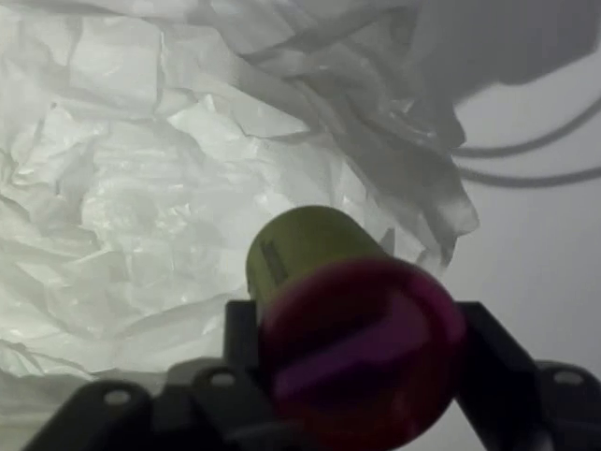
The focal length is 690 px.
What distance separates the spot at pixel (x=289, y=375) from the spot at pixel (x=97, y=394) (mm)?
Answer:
Close to 48 millimeters.
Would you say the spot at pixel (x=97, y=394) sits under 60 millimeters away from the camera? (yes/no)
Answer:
no
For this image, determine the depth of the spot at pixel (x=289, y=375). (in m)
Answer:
Roughly 0.148 meters from the viewpoint.
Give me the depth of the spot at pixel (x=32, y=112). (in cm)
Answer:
Around 27.9 centimeters.
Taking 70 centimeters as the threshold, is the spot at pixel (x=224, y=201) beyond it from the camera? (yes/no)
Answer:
no
